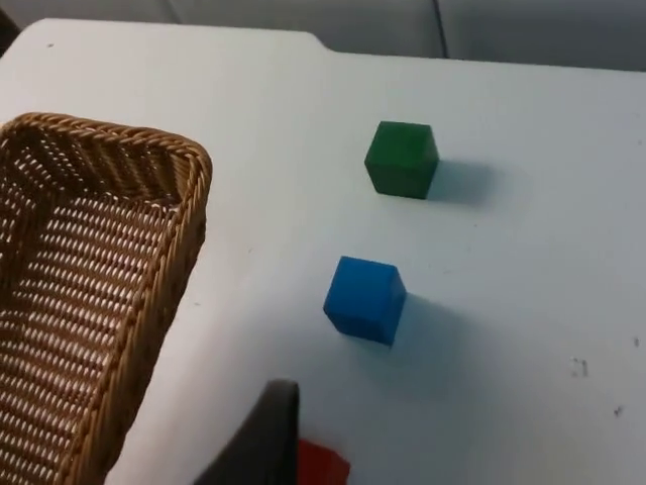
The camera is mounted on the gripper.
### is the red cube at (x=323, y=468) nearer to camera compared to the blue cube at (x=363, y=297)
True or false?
true

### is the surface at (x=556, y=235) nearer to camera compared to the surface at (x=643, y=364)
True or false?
false

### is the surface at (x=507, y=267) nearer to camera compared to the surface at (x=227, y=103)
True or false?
true

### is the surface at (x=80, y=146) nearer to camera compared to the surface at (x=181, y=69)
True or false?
true

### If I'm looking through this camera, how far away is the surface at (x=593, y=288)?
Roughly 48.6 cm.

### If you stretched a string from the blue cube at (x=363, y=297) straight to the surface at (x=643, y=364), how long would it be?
The distance is about 20.6 cm.

